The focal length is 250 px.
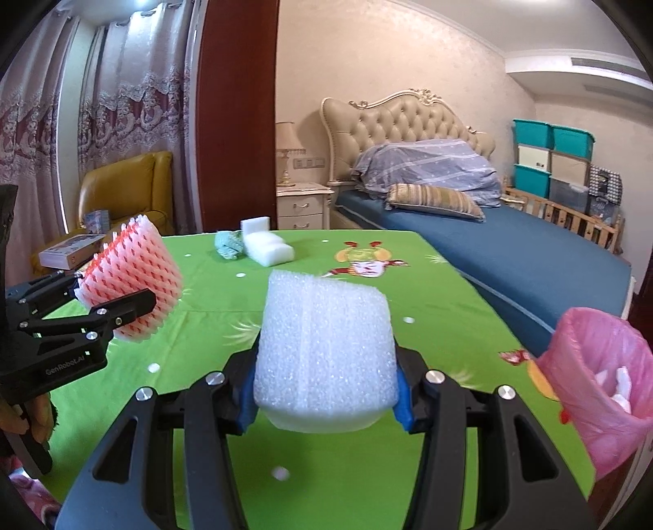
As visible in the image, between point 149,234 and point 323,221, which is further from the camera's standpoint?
point 323,221

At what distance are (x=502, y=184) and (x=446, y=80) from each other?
4.955 feet

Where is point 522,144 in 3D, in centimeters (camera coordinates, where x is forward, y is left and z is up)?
(219.0, -250.8, 159.7)

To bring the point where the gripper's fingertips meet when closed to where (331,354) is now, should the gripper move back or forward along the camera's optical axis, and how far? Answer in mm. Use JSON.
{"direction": "back", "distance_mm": 41}

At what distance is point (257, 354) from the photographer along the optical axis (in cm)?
8.7

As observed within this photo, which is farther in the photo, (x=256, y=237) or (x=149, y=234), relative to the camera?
(x=256, y=237)

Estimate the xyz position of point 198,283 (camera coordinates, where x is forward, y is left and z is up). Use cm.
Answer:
(34.1, 19.0, -2.2)

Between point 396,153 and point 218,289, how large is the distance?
1.609 m

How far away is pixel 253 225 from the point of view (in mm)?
420

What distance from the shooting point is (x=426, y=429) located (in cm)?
6.2

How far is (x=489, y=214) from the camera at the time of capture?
55.45 inches

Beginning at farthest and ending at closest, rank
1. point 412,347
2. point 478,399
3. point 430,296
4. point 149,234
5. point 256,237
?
1. point 256,237
2. point 430,296
3. point 412,347
4. point 149,234
5. point 478,399

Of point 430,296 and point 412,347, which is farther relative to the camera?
point 430,296

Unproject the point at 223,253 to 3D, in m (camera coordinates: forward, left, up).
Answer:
(0.412, 0.179, 0.027)

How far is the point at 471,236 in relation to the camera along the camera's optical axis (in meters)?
0.952

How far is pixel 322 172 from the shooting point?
1971 millimetres

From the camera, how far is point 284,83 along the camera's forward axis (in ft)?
5.234

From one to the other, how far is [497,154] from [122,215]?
380.2 cm

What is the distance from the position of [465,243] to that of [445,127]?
1.791 m

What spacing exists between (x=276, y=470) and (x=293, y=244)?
39.8 centimetres

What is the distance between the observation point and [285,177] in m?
1.799

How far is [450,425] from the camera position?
52 millimetres

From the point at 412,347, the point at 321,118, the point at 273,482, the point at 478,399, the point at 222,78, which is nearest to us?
the point at 478,399

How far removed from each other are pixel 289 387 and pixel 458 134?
108.27 inches

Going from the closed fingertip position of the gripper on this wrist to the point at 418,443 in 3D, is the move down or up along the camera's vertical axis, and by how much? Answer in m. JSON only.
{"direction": "down", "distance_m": 0.088}

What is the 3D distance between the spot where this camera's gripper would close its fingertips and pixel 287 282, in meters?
0.043

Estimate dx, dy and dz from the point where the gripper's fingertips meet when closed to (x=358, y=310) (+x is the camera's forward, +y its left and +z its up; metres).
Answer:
(-0.027, -0.012, 0.020)
